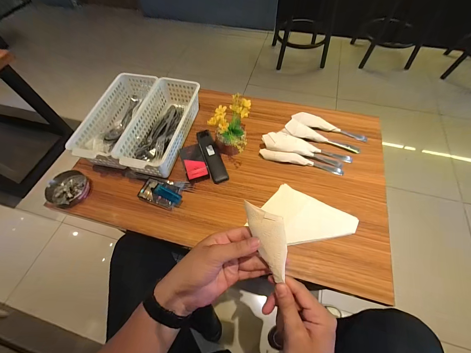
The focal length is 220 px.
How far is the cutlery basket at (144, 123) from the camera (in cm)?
57.6
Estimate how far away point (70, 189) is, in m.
0.520
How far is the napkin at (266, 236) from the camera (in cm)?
29.4
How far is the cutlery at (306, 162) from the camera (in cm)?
55.1
